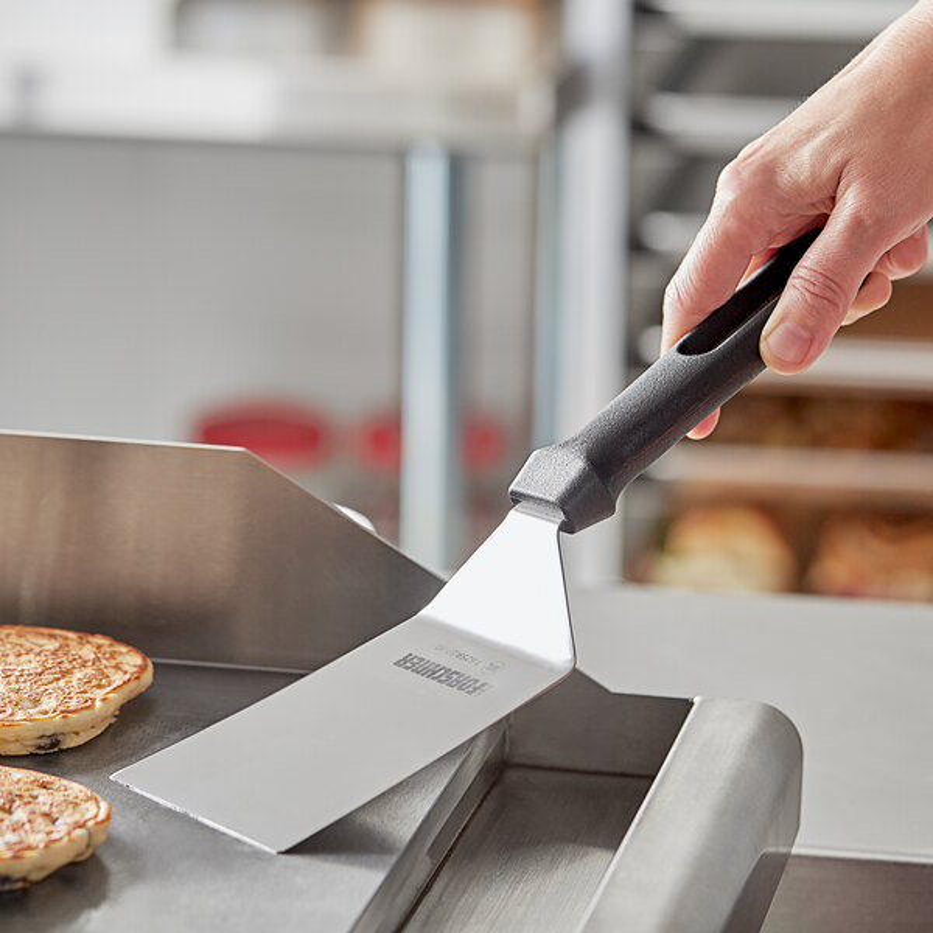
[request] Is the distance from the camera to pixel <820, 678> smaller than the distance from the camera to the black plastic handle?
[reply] Nope
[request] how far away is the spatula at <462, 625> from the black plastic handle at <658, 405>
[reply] 116 mm
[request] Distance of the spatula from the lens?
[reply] 819 mm
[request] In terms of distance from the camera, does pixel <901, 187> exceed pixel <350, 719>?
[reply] Yep
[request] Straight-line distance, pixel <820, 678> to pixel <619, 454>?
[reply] 227 mm
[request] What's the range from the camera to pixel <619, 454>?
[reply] 826 mm
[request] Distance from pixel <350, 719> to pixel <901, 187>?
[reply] 358 mm
